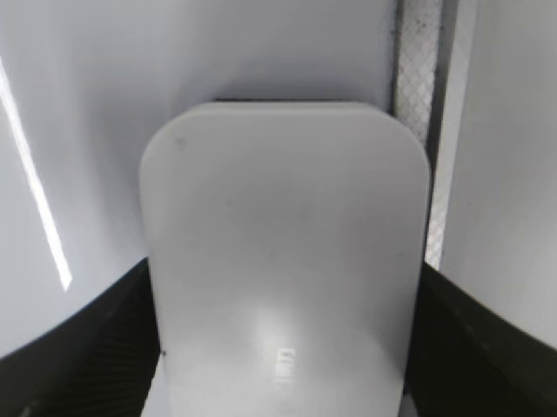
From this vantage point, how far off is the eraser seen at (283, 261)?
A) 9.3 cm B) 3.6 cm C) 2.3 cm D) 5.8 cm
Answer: A)
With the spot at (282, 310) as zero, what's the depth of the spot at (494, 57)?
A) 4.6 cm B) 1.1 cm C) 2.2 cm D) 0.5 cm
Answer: C)
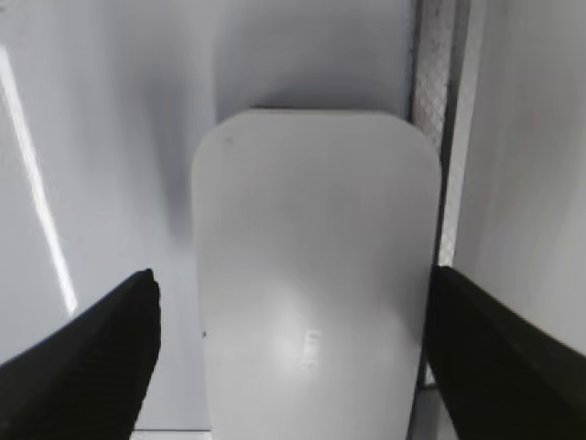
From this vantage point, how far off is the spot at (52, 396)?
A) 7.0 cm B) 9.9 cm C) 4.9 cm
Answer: A)
